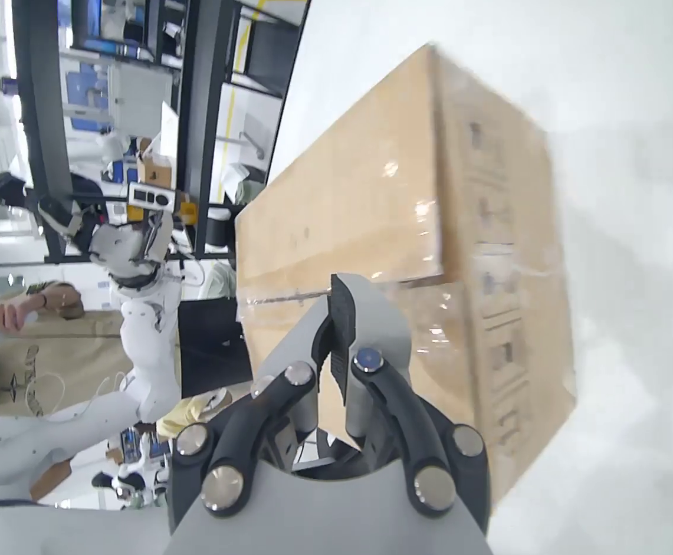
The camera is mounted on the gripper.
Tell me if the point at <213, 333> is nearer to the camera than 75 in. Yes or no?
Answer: Yes.
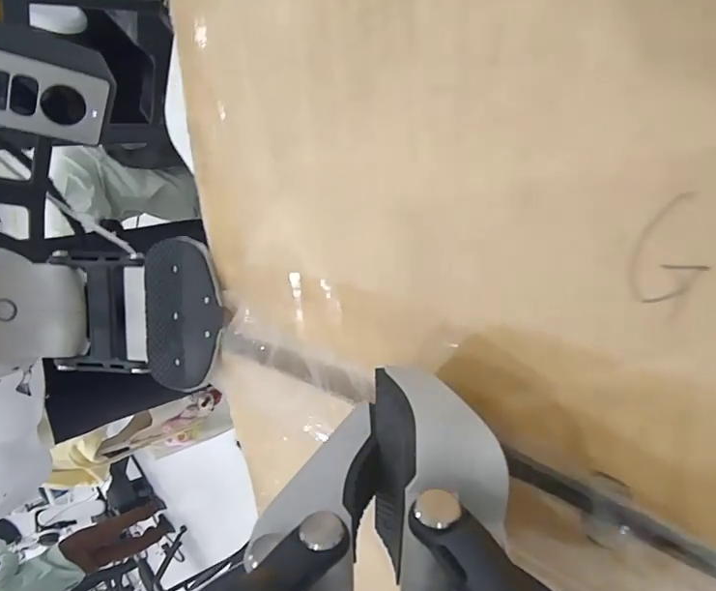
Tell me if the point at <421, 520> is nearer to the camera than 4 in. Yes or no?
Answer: Yes.
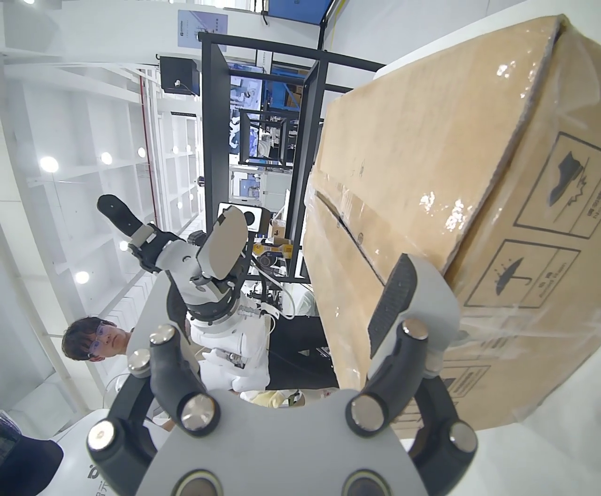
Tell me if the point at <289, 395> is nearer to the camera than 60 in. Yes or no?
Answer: Yes.
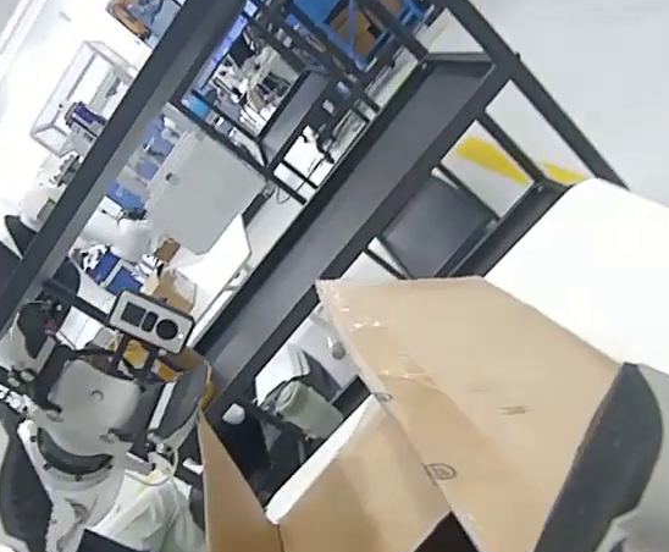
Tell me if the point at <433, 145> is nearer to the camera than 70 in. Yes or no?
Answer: Yes.
